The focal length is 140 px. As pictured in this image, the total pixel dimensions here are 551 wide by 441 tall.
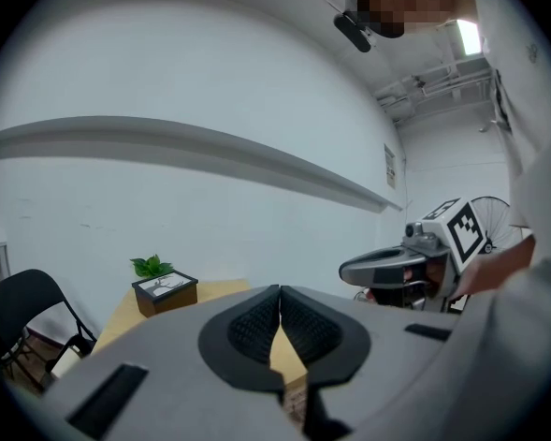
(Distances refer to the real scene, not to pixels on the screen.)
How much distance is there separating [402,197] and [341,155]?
1.828 metres

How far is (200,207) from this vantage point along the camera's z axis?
0.684 meters

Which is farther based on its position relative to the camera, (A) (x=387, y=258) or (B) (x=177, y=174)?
(B) (x=177, y=174)

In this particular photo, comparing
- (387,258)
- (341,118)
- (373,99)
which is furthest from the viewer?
(373,99)

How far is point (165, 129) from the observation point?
50.3 centimetres

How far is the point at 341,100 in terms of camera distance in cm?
101.8

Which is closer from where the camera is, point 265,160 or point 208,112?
point 208,112

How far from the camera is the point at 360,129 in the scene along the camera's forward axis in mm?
1155

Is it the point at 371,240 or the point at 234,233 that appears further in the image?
the point at 371,240

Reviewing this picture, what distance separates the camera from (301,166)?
0.886m

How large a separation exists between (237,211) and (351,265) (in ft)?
2.289

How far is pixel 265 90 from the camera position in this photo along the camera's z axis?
0.652m

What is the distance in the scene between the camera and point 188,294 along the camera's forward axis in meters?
0.466

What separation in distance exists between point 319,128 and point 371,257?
0.986 meters

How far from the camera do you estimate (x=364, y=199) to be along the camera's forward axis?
143.0 cm

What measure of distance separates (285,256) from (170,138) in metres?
0.984

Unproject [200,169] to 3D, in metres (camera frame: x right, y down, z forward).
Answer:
(-0.394, -0.263, 0.668)

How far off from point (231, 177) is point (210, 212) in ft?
0.727

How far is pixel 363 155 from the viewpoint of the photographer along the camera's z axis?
1150 millimetres

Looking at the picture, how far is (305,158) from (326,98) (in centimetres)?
69.1

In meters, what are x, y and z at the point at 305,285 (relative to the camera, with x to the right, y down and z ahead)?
(0.235, 0.516, 1.054)

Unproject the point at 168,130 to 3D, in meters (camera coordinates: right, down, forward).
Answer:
(-0.514, -0.425, 0.513)

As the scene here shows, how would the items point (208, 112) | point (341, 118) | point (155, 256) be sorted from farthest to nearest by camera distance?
point (341, 118) → point (155, 256) → point (208, 112)
